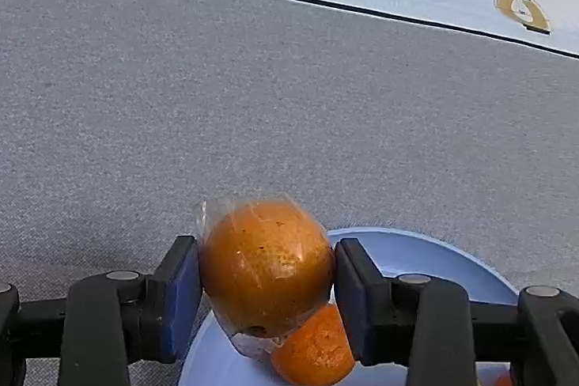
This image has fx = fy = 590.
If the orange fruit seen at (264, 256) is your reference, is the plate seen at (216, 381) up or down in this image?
down
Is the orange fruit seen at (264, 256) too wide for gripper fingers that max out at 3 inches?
no
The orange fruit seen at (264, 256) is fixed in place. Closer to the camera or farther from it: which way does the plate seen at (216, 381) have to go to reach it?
closer
